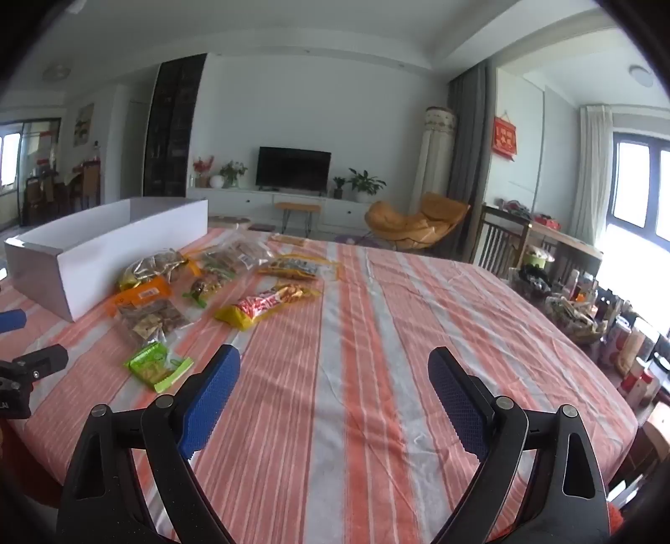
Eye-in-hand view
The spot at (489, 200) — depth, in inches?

82.1

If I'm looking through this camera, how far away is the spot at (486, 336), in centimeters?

35.3

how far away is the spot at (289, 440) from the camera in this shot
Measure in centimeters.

17.4

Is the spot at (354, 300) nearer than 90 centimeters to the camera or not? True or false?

true

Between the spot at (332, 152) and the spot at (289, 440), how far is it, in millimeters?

3037

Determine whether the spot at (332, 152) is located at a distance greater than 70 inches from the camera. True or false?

true

